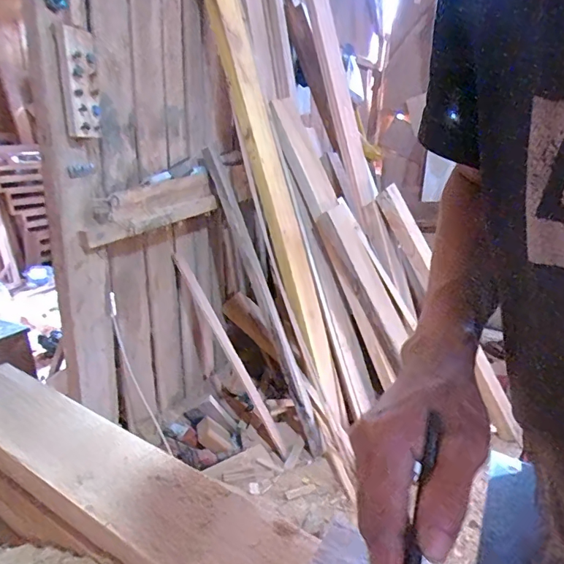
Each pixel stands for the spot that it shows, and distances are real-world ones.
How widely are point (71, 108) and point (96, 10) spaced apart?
10.95 inches

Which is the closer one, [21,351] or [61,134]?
[61,134]

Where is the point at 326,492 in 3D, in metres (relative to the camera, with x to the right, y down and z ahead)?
(0.152, 0.724, 1.514)

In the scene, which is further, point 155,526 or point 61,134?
point 61,134

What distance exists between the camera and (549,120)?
221 millimetres

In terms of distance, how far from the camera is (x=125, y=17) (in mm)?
1239

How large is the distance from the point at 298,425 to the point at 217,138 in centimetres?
120.3

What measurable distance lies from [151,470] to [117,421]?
1149 mm

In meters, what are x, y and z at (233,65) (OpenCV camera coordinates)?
(-0.163, -0.729, 1.478)

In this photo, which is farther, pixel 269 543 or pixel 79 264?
pixel 79 264

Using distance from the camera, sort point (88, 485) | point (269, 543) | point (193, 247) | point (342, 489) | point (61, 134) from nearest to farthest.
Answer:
point (269, 543)
point (88, 485)
point (61, 134)
point (342, 489)
point (193, 247)

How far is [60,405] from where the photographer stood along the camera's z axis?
2.131 ft

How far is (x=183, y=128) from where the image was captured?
1.59 metres

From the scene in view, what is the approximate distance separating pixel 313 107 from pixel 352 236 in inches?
36.22

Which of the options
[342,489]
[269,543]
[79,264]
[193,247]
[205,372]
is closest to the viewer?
[269,543]

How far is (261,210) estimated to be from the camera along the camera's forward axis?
167.1cm

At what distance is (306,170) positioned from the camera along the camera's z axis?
1857 millimetres

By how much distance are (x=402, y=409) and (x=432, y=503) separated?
0.05 m

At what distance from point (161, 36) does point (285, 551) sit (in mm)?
1481

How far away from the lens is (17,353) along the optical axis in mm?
1961

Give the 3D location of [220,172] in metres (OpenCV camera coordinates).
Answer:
(-0.236, -0.421, 1.682)

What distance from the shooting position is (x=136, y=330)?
62.84 inches

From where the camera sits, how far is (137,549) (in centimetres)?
42.6
